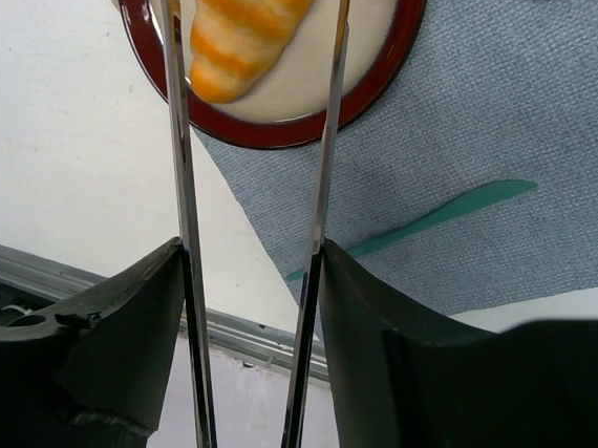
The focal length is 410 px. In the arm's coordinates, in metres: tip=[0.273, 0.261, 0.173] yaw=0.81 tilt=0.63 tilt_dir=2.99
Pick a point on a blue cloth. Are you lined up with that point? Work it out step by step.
Blue cloth: pixel (479, 101)
Where the gripper would land if lowered straight down: (349, 148)
Gap right in the picture ≈ 0.077 m
Gap up in the picture ≈ 0.037 m
Picture right, in the arm's axes = (cos(yaw), sin(yaw)) = (cos(0.81), sin(0.81)) = (0.689, 0.724)
Picture up, in the arm's axes = (-sin(yaw), cos(yaw)) = (-0.724, 0.689)
Move = gap right × picture right + gap up × picture up = 0.077 × (0.689, 0.724) + 0.037 × (-0.724, 0.689) = (0.026, 0.081) m
Target = tip + move = (0.273, 0.261) + (0.026, 0.081) = (0.299, 0.342) m
Length of the move = √(0.026² + 0.081²) = 0.085 m
Lined up (within 0.02 m)? 0.085 ≥ 0.02, so no
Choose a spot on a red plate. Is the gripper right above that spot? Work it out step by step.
Red plate: pixel (279, 134)
Where the gripper would land if lowered straight down: (349, 148)
Gap right in the picture ≈ -0.046 m
Gap up in the picture ≈ 0.008 m
Picture right, in the arm's axes = (cos(yaw), sin(yaw)) = (cos(0.81), sin(0.81)) = (0.689, 0.724)
Picture up, in the arm's axes = (-sin(yaw), cos(yaw)) = (-0.724, 0.689)
Move = gap right × picture right + gap up × picture up = -0.046 × (0.689, 0.724) + 0.008 × (-0.724, 0.689) = (-0.037, -0.028) m
Target = tip + move = (0.273, 0.261) + (-0.037, -0.028) = (0.236, 0.233) m
Length of the move = √((-0.037)² + (-0.028)²) = 0.046 m
Lined up (within 0.02 m)? 0.046 ≥ 0.02, so no
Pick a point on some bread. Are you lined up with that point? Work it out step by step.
Bread: pixel (249, 7)
Where the gripper would land if lowered straight down: (349, 148)
Gap right in the picture ≈ -0.054 m
Gap up in the picture ≈ 0.087 m
Picture right, in the arm's axes = (cos(yaw), sin(yaw)) = (cos(0.81), sin(0.81)) = (0.689, 0.724)
Picture up, in the arm's axes = (-sin(yaw), cos(yaw)) = (-0.724, 0.689)
Move = gap right × picture right + gap up × picture up = -0.054 × (0.689, 0.724) + 0.087 × (-0.724, 0.689) = (-0.100, 0.021) m
Target = tip + move = (0.273, 0.261) + (-0.100, 0.021) = (0.173, 0.282) m
Length of the move = √((-0.100)² + 0.021²) = 0.102 m
Lined up (within 0.02 m)? 0.102 ≥ 0.02, so no
